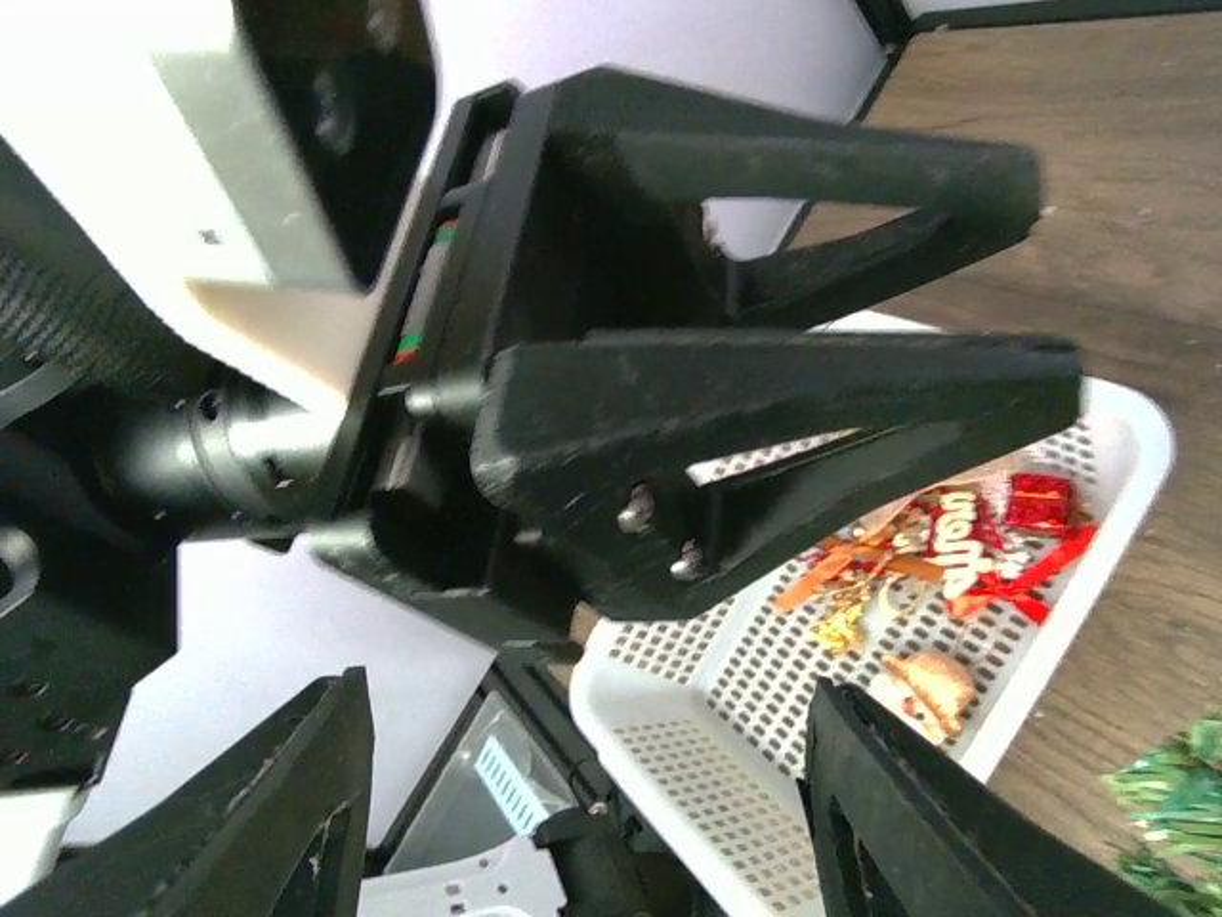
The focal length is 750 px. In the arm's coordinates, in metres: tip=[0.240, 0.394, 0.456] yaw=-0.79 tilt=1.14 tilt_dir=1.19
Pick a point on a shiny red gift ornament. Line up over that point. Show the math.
Shiny red gift ornament: pixel (1041, 497)
Spot straight below the gripper: (1185, 869)
Gap right in the image: about 0.000 m
Gap up in the image: about 0.192 m
Image right, in the arm's axes = (cos(yaw), sin(yaw)) = (cos(-0.79), sin(-0.79)) = (0.704, -0.710)
Image up, in the arm's axes = (-sin(yaw), cos(yaw)) = (0.710, 0.704)
Move = gap right * image right + gap up * image up = 0.000 * (0.704, -0.710) + 0.192 * (0.710, 0.704) = (0.136, 0.135) m
Goal = tip + move = (0.240, 0.394) + (0.136, 0.135) = (0.376, 0.529) m
Length of the move = sqrt(0.136^2 + 0.135^2) = 0.192 m
Lined up before moving (within 0.02 m)? 0.192 >= 0.02, so no
